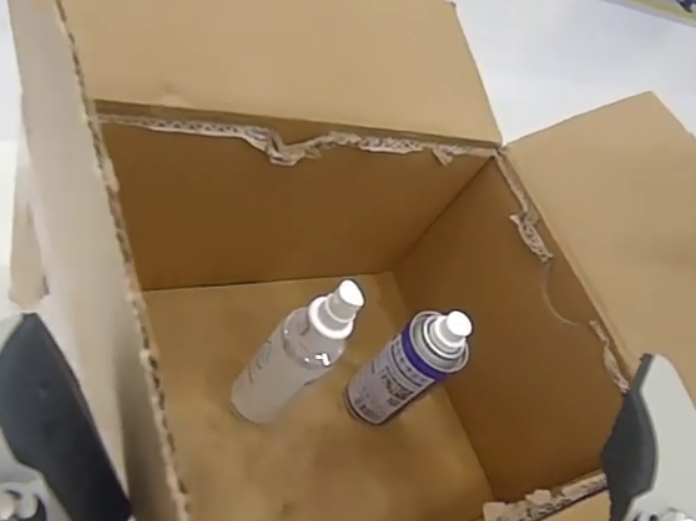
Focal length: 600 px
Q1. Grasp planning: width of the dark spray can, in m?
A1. 0.039 m

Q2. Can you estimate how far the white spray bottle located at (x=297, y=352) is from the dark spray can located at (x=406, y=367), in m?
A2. 0.084 m

